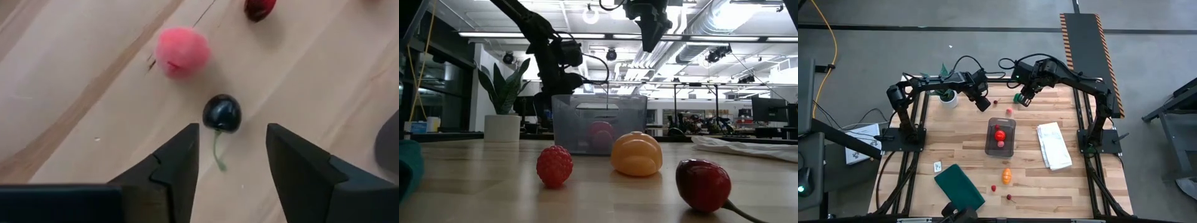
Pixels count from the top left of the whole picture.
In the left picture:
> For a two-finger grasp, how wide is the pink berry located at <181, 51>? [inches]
1.3 in or so.
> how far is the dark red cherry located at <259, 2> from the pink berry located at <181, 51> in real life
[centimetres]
Just about 5.9 cm.
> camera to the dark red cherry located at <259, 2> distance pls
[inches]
Looks like 6.0 in.
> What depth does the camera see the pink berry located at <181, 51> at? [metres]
Close to 0.136 m.
